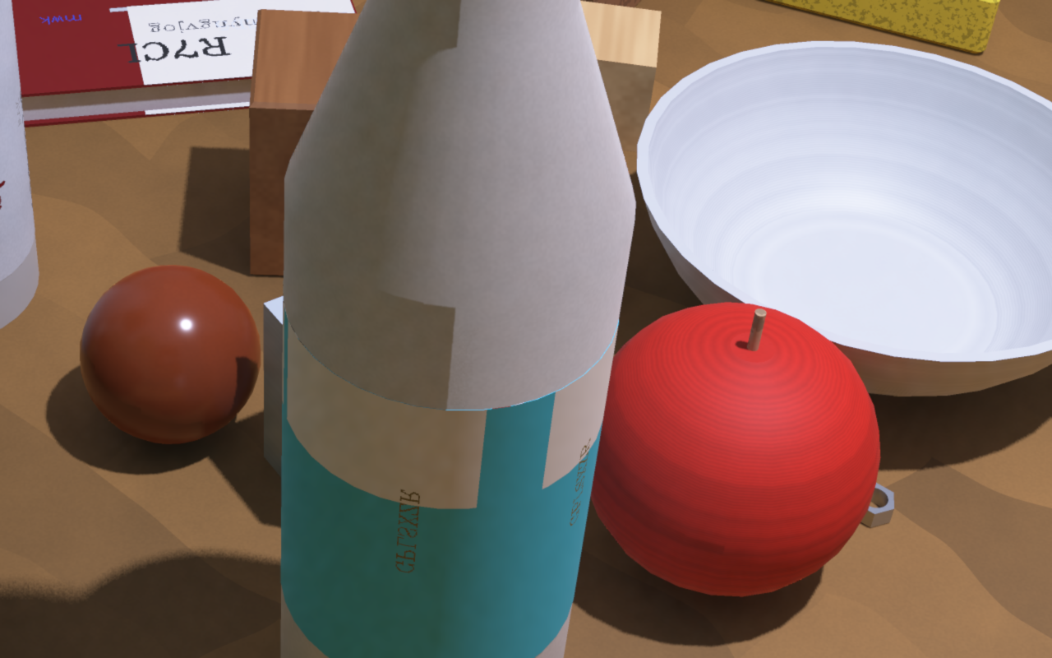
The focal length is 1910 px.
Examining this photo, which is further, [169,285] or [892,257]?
[892,257]

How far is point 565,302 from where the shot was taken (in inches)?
12.24

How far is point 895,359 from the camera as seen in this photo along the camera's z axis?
1.484 feet

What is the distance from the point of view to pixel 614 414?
421 millimetres

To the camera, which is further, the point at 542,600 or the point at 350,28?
the point at 350,28

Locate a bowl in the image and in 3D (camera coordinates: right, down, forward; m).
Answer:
(865, 206), at (0.098, -0.036, 0.554)

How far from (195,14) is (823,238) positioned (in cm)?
20.4

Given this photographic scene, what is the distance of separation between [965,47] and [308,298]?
1.214ft

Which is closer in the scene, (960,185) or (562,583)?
(562,583)

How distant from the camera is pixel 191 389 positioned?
44.0cm

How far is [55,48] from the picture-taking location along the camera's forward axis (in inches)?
22.31

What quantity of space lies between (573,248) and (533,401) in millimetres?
30

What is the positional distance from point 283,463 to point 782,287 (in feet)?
0.678

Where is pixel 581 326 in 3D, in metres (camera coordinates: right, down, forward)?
(0.009, 0.000, 0.318)

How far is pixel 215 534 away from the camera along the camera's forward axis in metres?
0.446

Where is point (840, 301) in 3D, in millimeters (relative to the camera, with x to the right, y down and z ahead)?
(86, -8, 524)

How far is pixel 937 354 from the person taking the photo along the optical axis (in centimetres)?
45.3

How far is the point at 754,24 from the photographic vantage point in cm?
63.4
